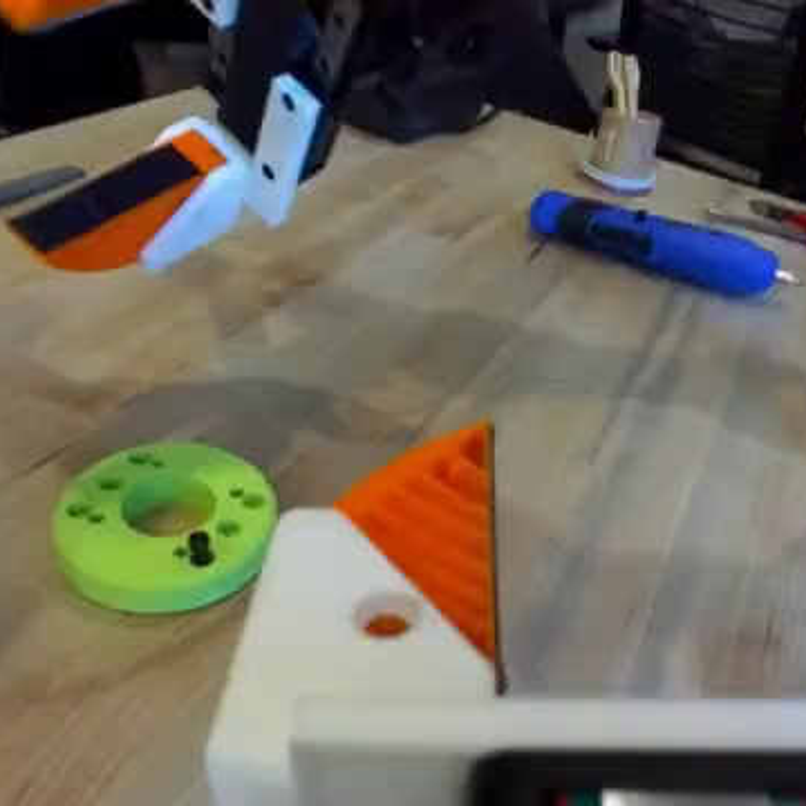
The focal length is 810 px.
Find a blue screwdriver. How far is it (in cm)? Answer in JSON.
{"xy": [701, 256], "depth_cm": 64.4}
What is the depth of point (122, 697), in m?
0.297
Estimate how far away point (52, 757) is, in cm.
27.5
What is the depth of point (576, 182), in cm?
81.9
